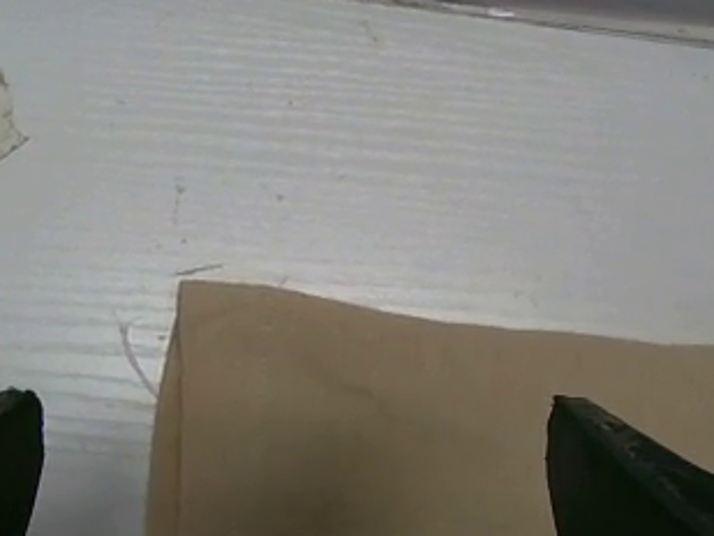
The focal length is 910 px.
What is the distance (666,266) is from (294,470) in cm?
11.7

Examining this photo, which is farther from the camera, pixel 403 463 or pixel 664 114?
pixel 664 114

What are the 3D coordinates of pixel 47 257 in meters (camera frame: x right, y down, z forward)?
(-0.081, -0.003, 0.234)

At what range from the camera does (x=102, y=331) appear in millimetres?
233

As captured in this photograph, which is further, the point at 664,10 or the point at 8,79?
the point at 664,10

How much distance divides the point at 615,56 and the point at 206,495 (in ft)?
0.550

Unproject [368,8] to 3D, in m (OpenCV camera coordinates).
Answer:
(0.003, -0.072, 0.258)

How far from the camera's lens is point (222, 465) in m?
0.230

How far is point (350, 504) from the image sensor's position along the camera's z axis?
233 millimetres

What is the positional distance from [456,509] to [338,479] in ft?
0.105

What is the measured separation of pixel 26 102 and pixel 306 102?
2.95 inches

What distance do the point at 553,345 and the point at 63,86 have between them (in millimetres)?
149

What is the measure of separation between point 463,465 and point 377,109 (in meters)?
0.099

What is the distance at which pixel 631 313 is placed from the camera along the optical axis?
0.252 metres

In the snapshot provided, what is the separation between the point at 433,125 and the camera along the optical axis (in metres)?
0.255

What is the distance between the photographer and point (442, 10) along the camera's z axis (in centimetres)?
26.2

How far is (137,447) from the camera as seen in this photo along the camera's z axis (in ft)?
0.750

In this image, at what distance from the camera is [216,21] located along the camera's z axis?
252 mm

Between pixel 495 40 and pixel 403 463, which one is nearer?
pixel 403 463

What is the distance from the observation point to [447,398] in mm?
241

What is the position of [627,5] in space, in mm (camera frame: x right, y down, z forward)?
(79, -77, 272)
